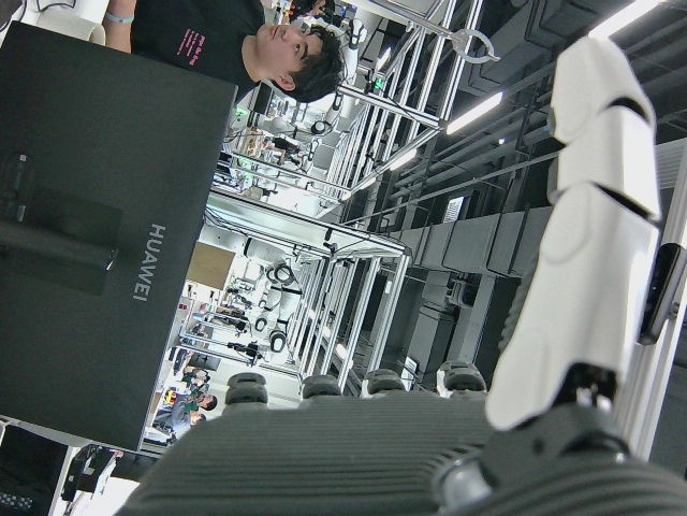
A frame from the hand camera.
How far does the point at (217, 56) lie from the point of view of this shot (inches)? No need to be exact. Answer in a sentence.
The estimated depth of the point at (217, 56) from the camera is 54 inches.
depth of the point at (96, 287) relative to the point at (619, 112), how much more
Answer in inches. No need to be exact. Answer in a sentence.
The depth offset of the point at (96, 287) relative to the point at (619, 112) is 23 inches.
Is it the point at (205, 446) or the point at (555, 483) that's farther from the camera? Answer in a sentence.
When the point at (205, 446) and the point at (555, 483) are compared by camera distance, the farther is the point at (205, 446).
What's the distance from my viewpoint to the point at (199, 485) (inches)? No need to be exact. Answer in a sentence.
As far as I can tell, the point at (199, 485) is 3 inches from the camera.
